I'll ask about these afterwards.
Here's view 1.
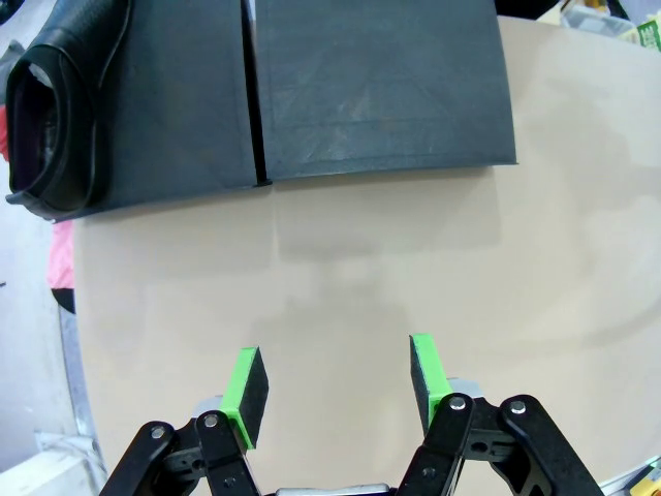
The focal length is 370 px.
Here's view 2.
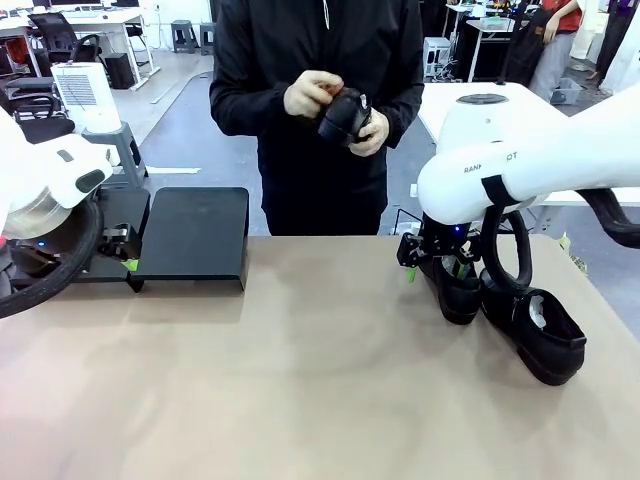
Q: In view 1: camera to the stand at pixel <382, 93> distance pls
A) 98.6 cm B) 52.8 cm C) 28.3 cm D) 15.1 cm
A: C
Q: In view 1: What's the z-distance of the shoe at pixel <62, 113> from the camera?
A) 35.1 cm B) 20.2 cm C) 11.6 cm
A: B
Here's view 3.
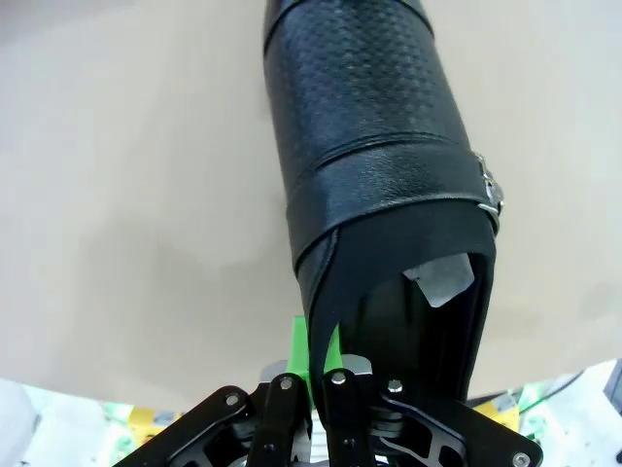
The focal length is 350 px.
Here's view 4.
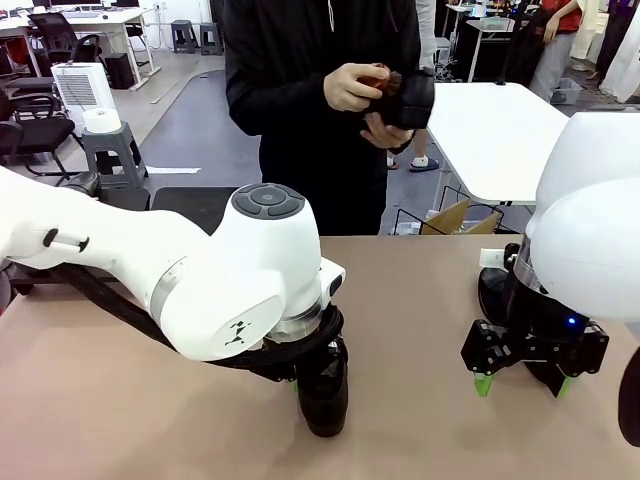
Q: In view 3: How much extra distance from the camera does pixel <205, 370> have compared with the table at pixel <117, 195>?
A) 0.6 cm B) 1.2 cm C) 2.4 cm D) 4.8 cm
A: D
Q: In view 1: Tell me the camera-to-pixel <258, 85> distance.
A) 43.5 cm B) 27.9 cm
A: B
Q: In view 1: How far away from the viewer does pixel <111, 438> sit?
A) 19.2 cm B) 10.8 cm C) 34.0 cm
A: C
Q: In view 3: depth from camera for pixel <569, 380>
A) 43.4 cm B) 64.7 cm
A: A
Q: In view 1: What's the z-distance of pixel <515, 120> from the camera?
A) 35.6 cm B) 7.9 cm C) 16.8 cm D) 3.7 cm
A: A
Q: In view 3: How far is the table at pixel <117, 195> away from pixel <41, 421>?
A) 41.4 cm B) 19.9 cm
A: A
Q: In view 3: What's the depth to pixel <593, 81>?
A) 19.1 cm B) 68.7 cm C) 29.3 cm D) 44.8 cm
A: A
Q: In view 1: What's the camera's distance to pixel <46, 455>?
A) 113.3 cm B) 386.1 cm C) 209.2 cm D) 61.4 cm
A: A
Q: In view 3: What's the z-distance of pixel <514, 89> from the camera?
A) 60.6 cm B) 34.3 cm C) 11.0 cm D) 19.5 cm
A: D
